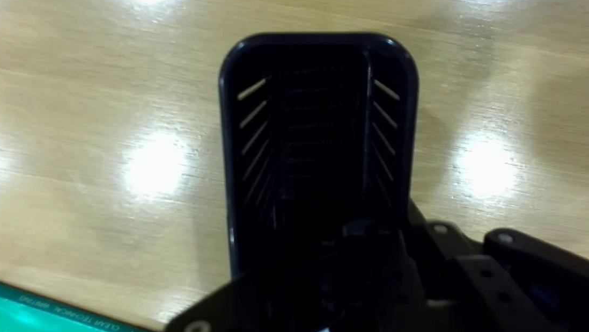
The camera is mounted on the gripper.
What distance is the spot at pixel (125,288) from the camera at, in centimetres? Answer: Roughly 31.8 cm.
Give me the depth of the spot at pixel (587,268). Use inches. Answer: I'd say 4.0 in.
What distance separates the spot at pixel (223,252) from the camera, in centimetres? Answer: Around 30.5 cm.
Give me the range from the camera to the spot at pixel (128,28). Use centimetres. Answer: It's 28.2 cm away.
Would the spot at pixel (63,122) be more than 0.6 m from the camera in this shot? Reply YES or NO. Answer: NO
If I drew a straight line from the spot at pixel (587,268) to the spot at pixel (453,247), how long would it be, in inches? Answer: 1.3 in or so.
